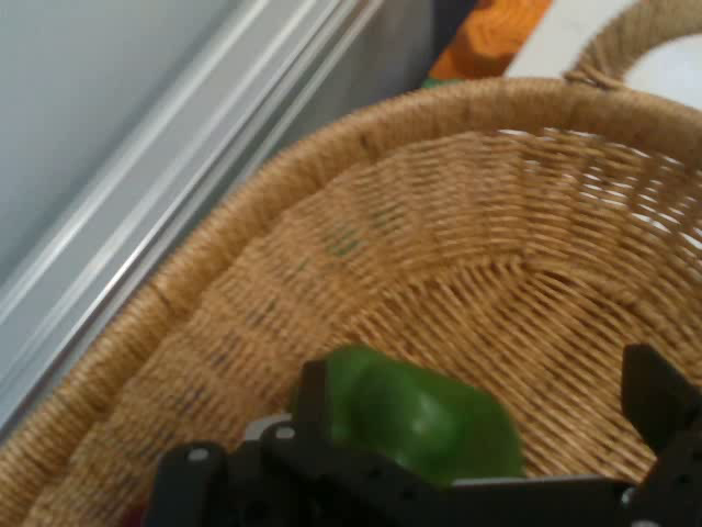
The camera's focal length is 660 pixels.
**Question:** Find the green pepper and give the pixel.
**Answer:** 422,417

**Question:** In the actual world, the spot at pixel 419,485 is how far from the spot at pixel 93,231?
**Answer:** 10.0in

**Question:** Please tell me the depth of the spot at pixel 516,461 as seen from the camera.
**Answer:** 9.3in

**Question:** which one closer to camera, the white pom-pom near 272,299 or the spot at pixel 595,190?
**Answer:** no white pom-pom in view

